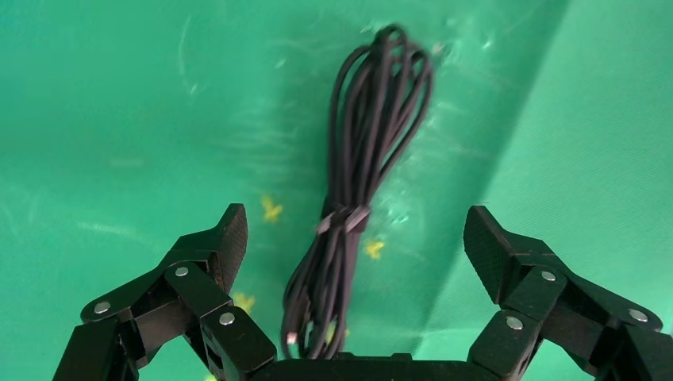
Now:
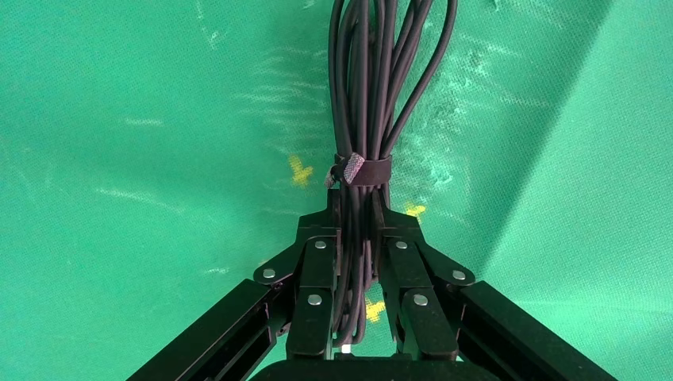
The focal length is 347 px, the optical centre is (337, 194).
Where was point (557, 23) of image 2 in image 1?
[495, 86]
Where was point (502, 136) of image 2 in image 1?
[451, 182]
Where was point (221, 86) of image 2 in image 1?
[199, 133]
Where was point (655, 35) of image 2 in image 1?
[576, 100]
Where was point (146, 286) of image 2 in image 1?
hidden
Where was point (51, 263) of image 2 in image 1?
[30, 292]
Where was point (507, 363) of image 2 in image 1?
on the gripper
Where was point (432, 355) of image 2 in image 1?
on the gripper
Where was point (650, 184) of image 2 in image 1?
[579, 225]
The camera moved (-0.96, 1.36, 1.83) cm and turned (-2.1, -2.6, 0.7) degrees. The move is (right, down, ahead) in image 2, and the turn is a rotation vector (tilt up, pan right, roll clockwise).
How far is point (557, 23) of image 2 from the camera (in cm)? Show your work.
Same point in image 1: (495, 86)
Lens distortion: small
Without the rotation = (495, 86) rotated by (2.1, 2.6, -0.7) degrees = (515, 67)
Parallax in y = 67 - 23 = 44 px
Pixels from centre = 67 - 194 = -127 px
Depth = (focal length × move down - pixels from centre × move ahead) / parallax = (347 × 1.36 - (-127) × 1.83) / 44 = (471.92 - (-232.41)) / 44 = 704.33 / 44 = 16.0 cm
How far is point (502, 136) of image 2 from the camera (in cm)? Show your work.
Same point in image 1: (451, 182)
Lens distortion: small
Without the rotation = (451, 182) rotated by (2.1, 2.6, -0.7) degrees = (469, 167)
Parallax in x = 469 - 502 = -33 px
Pixels from centre = 469 - 337 = 132 px
Depth = (focal length × move right - pixels from centre × move ahead) / parallax = (347 × (-0.96) - 132 × 1.83) / (-33) = (-333.12 - 241.56) / (-33) = -574.68 / (-33) = 17.4 cm
